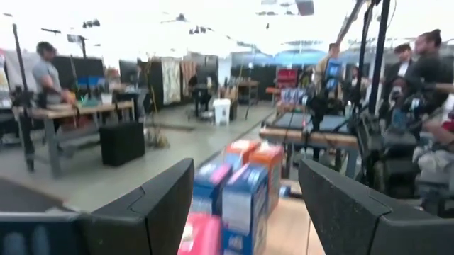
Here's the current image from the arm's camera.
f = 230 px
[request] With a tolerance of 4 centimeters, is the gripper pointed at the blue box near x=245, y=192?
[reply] No.
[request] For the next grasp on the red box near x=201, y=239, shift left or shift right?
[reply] Left.
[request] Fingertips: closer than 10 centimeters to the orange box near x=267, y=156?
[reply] No.
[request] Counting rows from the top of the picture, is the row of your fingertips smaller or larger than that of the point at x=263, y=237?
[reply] Smaller.
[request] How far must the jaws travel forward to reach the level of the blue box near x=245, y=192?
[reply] 13.3 centimeters.
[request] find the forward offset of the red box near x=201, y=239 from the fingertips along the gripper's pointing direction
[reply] 4.7 centimeters.
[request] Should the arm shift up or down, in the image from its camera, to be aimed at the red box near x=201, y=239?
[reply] Down.
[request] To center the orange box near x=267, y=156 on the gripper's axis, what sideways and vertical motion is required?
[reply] Right by 5.4 centimeters, then down by 12.1 centimeters.
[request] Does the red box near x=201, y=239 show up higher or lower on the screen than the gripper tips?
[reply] Lower.
